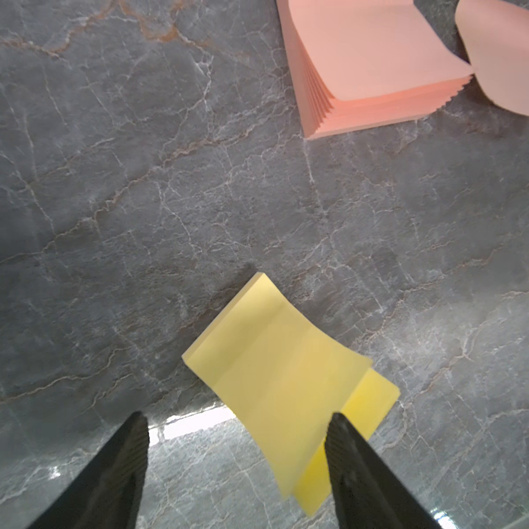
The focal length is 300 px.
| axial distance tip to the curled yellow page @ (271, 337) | 43 mm. |
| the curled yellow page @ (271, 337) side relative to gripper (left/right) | Right. |
